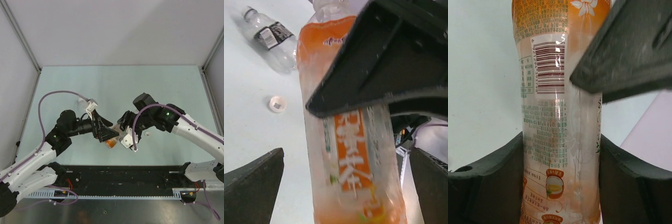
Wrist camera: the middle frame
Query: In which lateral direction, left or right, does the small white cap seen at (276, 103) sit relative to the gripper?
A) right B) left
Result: B)
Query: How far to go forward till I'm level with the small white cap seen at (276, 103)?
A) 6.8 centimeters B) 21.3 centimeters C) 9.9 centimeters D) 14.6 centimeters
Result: B)
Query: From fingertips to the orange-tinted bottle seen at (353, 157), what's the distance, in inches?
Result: 0.6 inches
